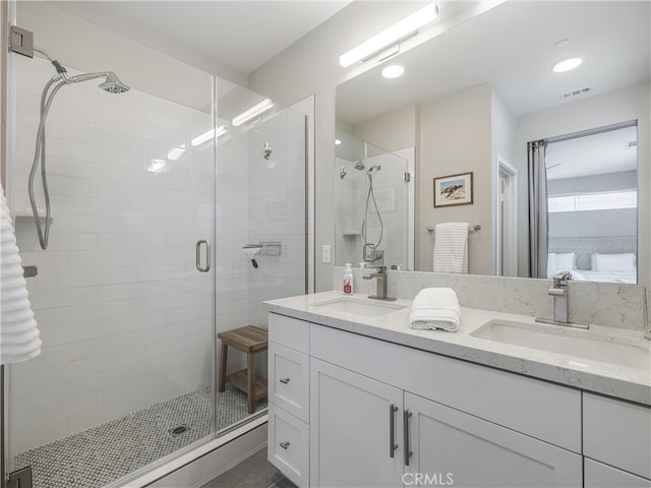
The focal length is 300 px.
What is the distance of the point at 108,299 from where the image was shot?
183 centimetres

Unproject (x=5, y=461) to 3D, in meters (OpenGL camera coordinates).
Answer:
(-1.18, -0.80, -1.10)

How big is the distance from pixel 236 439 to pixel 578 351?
5.24 ft

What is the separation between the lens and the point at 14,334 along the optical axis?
0.63m

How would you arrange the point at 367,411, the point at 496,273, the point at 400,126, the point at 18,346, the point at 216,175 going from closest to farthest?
the point at 18,346
the point at 367,411
the point at 496,273
the point at 400,126
the point at 216,175

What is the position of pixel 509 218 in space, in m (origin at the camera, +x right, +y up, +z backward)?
(0.75, 0.11, -1.21)

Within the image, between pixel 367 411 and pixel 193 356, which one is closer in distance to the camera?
pixel 367 411

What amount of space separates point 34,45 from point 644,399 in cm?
241

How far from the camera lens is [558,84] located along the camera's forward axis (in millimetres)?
1106

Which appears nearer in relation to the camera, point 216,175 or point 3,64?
point 3,64

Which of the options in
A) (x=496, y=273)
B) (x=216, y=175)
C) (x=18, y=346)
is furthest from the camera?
(x=216, y=175)

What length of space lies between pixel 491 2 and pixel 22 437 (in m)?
2.85

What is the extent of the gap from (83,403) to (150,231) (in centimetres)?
106

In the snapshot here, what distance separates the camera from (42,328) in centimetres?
157

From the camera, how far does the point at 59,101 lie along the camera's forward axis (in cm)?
160

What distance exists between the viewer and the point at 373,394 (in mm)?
1017

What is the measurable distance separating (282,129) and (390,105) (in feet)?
2.83

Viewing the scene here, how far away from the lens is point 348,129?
1778 mm

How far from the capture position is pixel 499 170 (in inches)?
48.7

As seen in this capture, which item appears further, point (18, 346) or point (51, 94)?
point (51, 94)

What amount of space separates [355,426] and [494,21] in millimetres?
1689

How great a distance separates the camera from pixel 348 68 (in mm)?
1774

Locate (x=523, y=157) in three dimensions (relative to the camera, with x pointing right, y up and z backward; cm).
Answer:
(78, 34, -118)
